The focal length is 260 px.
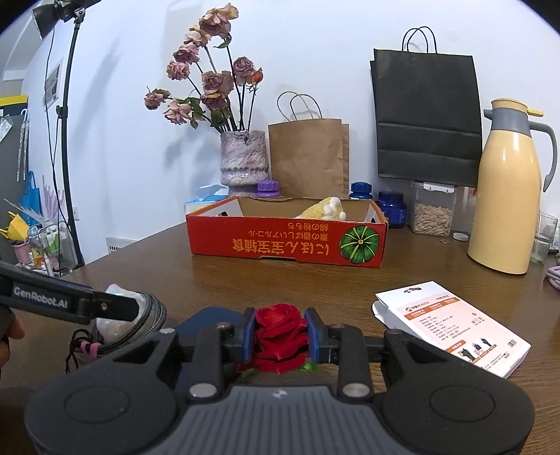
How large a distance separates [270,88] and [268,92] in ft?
0.05

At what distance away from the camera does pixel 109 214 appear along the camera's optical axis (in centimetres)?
108.9

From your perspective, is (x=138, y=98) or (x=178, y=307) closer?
(x=178, y=307)

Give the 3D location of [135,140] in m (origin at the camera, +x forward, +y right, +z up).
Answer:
(0.884, -0.602, 0.464)

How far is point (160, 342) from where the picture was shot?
0.08 metres

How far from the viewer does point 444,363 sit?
0.197ft

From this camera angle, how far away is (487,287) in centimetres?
29.6

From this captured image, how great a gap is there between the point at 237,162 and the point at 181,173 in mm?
338

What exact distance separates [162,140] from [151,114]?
0.438 ft

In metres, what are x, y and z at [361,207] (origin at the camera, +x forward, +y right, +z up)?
(0.559, 0.181, 0.102)

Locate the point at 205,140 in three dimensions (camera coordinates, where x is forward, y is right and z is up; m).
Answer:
(0.782, -0.250, 0.374)

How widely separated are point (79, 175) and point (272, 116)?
47.33 inches

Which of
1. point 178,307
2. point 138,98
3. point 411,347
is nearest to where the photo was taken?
point 411,347

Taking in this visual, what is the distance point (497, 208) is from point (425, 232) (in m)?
0.22

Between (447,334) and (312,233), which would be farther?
(312,233)

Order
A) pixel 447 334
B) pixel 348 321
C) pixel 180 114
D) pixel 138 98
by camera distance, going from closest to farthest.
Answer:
pixel 447 334
pixel 348 321
pixel 180 114
pixel 138 98

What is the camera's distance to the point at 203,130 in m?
0.77

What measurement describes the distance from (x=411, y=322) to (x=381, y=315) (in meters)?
0.05

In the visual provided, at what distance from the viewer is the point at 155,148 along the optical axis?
0.86 meters

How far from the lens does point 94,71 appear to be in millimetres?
843

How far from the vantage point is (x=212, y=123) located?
24.37 inches

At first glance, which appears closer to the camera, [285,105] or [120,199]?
[285,105]

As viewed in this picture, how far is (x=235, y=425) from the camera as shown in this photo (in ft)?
0.14
